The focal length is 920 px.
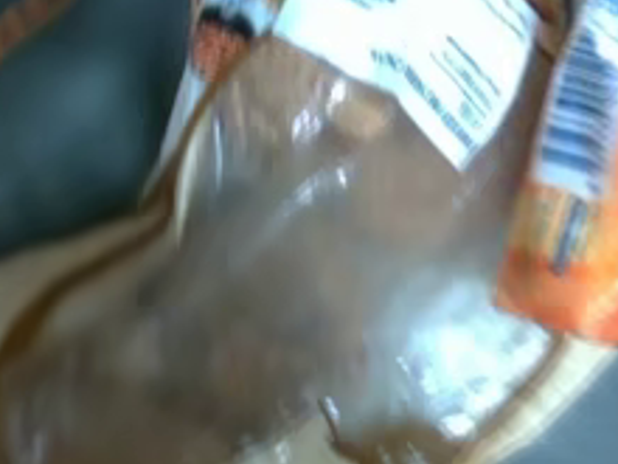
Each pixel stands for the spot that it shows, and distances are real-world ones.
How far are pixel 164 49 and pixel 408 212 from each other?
7.4cm

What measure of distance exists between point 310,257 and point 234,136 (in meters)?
0.029

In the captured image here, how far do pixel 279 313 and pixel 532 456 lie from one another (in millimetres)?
78

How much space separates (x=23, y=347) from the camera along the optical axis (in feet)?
0.551

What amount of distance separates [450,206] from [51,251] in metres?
0.082

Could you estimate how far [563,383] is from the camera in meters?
0.208

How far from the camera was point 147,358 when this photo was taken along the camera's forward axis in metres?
0.178

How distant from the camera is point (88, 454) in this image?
0.543 feet

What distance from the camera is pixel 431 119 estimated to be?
163mm

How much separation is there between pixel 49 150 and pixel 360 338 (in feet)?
0.270

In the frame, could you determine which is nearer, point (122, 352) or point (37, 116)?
point (122, 352)

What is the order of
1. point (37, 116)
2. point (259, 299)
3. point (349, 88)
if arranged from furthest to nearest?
point (37, 116), point (259, 299), point (349, 88)

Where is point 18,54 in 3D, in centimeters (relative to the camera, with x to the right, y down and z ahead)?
(-6.1, -3.7, 19.4)

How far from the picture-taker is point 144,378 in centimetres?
17.8

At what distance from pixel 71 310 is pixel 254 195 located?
0.139ft

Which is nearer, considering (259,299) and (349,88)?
(349,88)

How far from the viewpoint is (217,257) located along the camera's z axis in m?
0.164

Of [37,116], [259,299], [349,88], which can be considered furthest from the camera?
[37,116]

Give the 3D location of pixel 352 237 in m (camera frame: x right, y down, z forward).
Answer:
(0.008, 0.001, 0.175)

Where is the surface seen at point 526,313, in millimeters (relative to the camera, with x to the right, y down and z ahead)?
(41, 16, 172)

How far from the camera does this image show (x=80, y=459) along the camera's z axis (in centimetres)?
16.4

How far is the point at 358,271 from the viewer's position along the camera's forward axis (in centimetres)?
18.2

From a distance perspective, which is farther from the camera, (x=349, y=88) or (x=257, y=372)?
(x=257, y=372)
